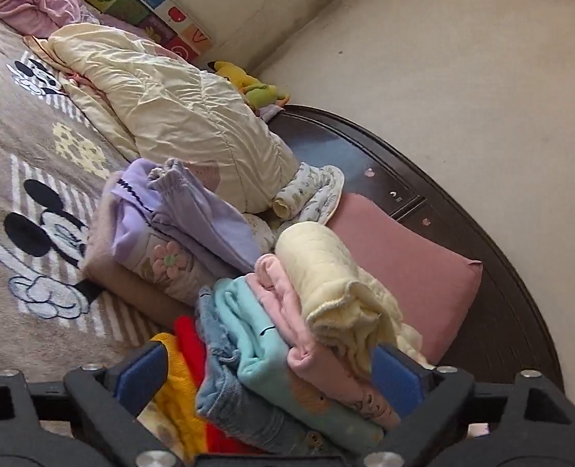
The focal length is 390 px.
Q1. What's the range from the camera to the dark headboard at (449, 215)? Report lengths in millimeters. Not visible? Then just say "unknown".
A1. 1022

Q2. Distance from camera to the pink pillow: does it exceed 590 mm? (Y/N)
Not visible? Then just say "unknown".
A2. Y

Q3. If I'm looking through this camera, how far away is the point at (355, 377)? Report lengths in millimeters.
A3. 293

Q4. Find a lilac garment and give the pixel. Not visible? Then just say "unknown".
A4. (175, 230)

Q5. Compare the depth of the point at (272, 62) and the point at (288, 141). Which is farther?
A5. point at (272, 62)

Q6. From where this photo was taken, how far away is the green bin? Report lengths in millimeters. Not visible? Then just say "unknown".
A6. unknown

